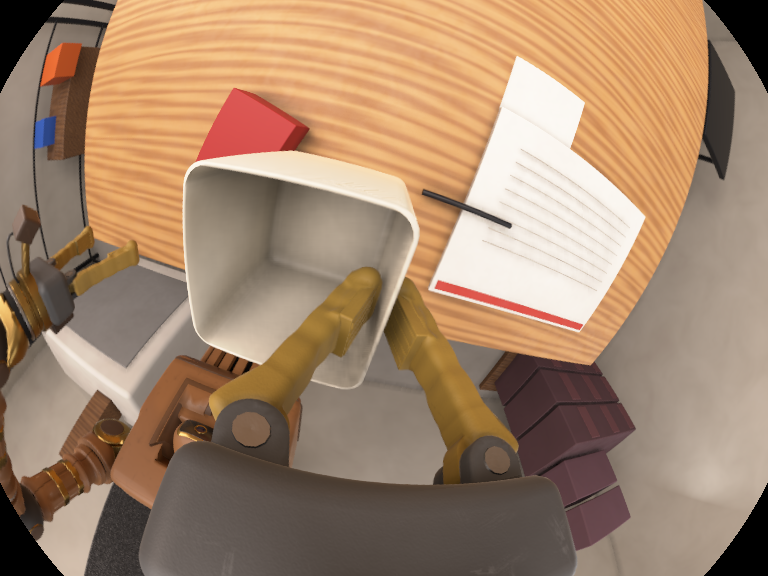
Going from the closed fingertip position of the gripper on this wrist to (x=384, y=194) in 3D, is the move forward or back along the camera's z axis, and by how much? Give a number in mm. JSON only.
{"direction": "back", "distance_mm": 51}

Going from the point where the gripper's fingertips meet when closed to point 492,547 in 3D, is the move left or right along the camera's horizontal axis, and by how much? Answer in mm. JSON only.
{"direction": "right", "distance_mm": 22}

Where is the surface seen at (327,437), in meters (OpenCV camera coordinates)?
(-0.345, 0.912, 1.378)

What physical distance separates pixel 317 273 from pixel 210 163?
0.133 meters

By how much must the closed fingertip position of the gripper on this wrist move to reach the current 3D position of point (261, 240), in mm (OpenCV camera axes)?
(-83, -37, 31)

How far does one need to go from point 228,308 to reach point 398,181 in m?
0.122

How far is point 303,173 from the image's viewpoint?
0.080 metres

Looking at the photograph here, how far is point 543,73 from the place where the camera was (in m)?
0.309

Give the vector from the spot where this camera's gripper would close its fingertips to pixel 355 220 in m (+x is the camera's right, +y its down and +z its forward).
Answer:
(-0.017, -0.050, 0.041)

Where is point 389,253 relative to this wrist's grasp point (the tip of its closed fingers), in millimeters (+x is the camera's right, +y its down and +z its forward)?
(6, -22, 5)

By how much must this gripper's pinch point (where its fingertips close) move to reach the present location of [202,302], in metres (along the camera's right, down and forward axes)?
(-0.088, 0.004, -0.028)

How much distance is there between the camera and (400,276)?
0.286ft

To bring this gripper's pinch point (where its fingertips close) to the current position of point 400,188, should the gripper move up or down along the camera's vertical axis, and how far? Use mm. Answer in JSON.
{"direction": "up", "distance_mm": 49}

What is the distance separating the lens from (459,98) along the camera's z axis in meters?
0.358

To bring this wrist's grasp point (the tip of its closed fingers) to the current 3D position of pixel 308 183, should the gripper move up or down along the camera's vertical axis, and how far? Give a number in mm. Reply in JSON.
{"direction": "up", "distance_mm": 35}

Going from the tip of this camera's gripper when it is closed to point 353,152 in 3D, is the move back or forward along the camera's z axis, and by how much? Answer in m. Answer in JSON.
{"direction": "forward", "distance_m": 0.279}

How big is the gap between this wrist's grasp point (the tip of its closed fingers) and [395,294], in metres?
0.046

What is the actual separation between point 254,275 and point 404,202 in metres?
0.129

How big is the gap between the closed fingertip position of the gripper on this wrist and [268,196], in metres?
0.099

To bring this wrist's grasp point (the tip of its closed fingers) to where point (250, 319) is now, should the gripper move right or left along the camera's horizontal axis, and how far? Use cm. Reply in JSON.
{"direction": "left", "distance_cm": 7.4}
